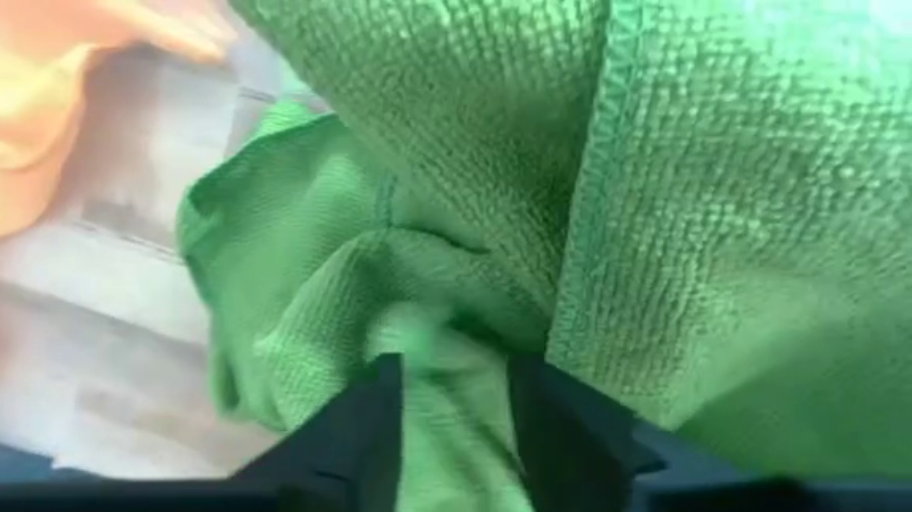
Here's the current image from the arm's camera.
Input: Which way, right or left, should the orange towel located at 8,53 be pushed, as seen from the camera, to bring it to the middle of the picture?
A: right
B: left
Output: A
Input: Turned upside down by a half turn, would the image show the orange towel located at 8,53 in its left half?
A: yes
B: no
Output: B
